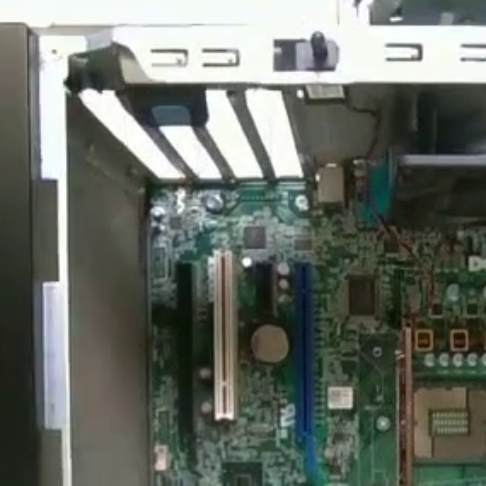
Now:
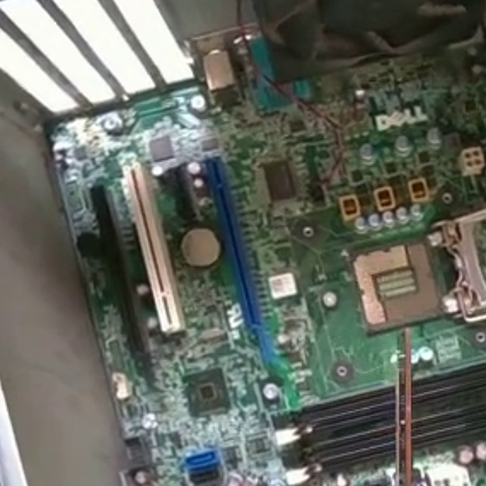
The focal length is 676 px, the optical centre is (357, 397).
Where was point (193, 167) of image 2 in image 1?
[282, 268]
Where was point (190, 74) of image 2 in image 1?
[300, 173]
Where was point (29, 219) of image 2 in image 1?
[115, 288]
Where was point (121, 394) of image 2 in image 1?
[160, 466]
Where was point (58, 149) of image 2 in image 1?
[155, 214]
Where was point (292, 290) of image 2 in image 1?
[348, 404]
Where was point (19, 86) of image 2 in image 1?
[136, 157]
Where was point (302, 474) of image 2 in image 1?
out of view
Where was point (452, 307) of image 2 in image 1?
out of view
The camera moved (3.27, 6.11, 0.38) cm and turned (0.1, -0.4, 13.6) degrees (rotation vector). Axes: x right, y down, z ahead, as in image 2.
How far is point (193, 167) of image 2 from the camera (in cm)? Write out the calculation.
Match in image 1: (282, 268)
Lens distortion: small
Corrected for the turn = (282, 268) rotated by (-0.1, 0.4, -13.6) degrees = (259, 290)
Parallax in y = 290 - 167 = 123 px
Pixels from centre = 290 - 397 = -107 px
Depth = (focal length · move down - pixels from centre · move ahead) / parallax = (676 · 6.11 - (-107) · 0.38) / 123 = (4130.36 - (-40.66)) / 123 = 4171.02 / 123 = 33.9 cm
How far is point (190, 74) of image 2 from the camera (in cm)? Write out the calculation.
Match in image 1: (300, 173)
Lens distortion: small
Corrected for the turn = (300, 173) rotated by (-0.1, 0.4, -13.6) degrees = (254, 194)
Parallax in y = 194 - 74 = 120 px
Pixels from centre = 194 - 397 = -203 px
Depth = (focal length · move down - pixels from centre · move ahead) / parallax = (676 · 6.11 - (-203) · 0.38) / 120 = (4130.36 - (-77.14)) / 120 = 4207.5 / 120 = 35.1 cm
